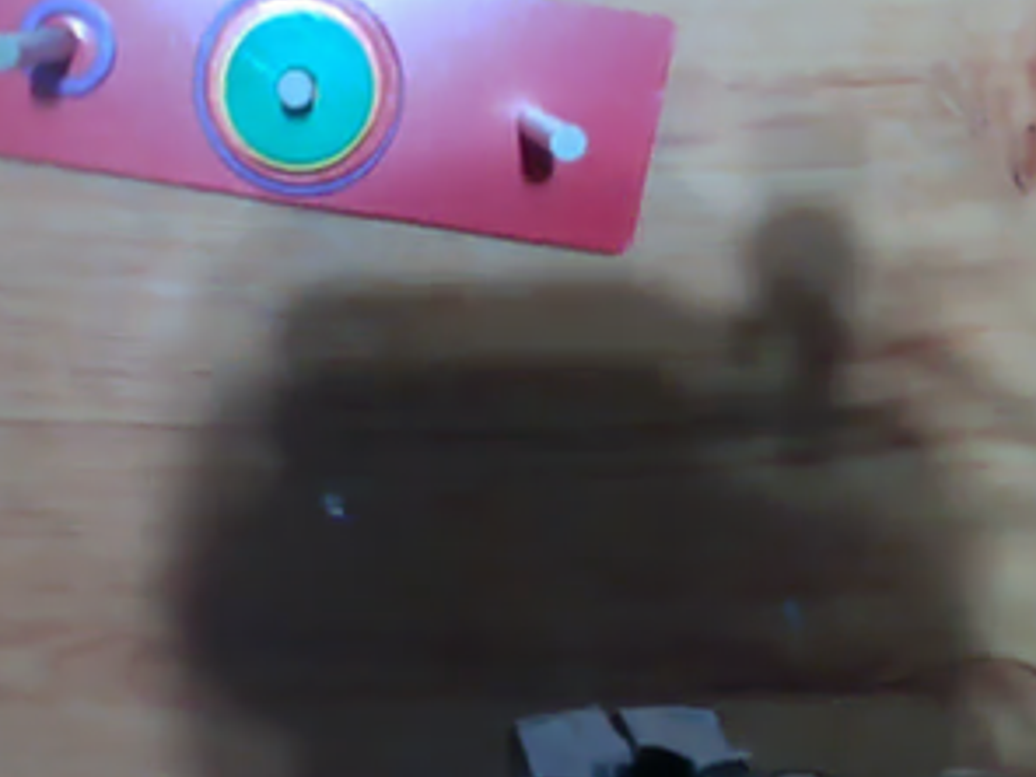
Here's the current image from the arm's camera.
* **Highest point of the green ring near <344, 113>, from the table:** 47 millimeters
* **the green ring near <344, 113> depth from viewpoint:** 357 millimeters
